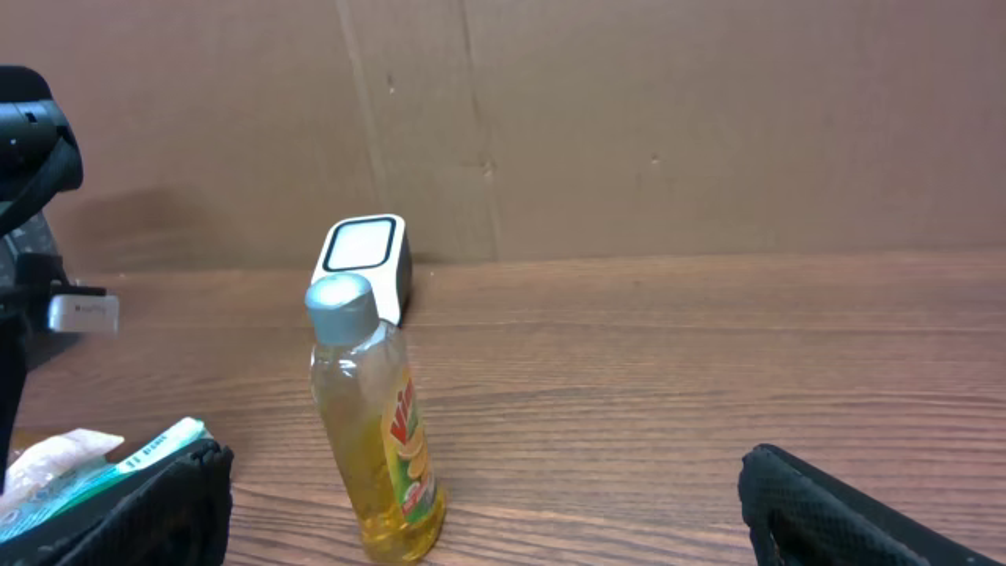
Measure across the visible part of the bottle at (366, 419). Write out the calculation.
Physical span: about 4.5 cm
Edges: (327, 430), (417, 406)
Span in the image = sqrt((417 - 327)^2 + (430 - 406)^2) = 93 px
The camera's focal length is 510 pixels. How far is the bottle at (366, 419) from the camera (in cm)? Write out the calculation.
Distance = focal length * physical span / span in the image = 510 * 4.5 / 93 = 24.7 cm
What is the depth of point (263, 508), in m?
0.33
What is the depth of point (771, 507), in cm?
8.5
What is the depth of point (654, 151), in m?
0.56
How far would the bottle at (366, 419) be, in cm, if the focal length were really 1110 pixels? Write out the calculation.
Distance = focal length * physical span / span in the image = 1110 * 4.5 / 93 = 53.7 cm
